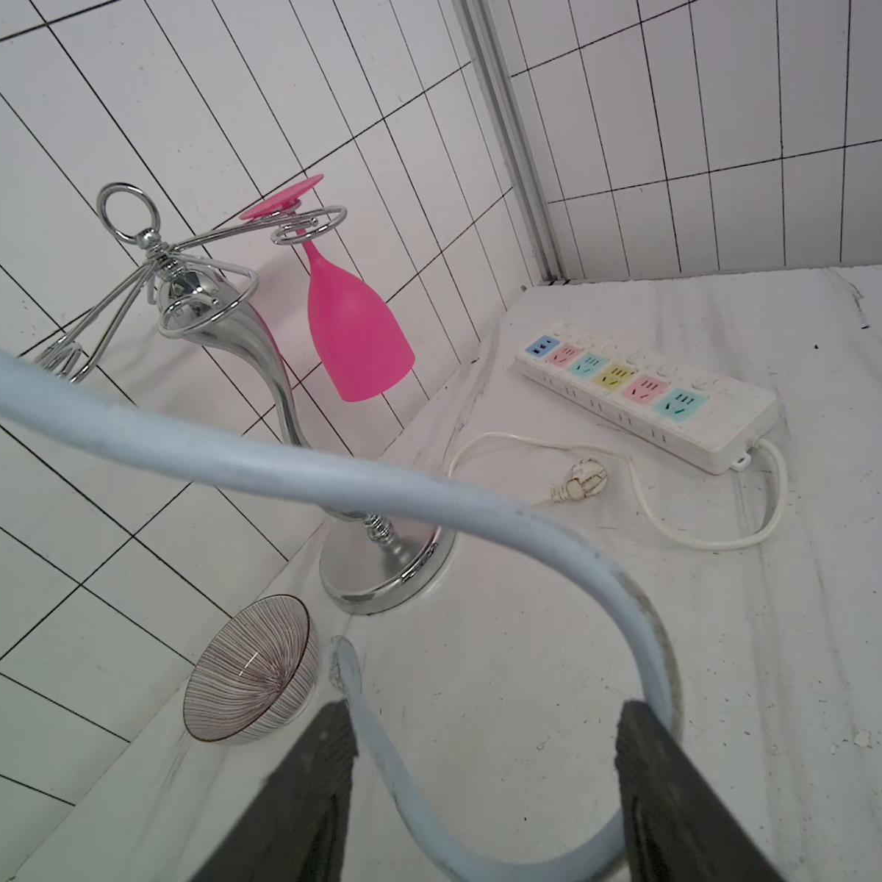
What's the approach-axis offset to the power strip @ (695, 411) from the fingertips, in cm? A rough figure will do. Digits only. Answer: 32
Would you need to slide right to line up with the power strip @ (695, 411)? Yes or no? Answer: yes
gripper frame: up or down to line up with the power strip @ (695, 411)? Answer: down
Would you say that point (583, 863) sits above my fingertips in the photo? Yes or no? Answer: no
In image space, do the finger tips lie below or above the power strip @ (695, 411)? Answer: below
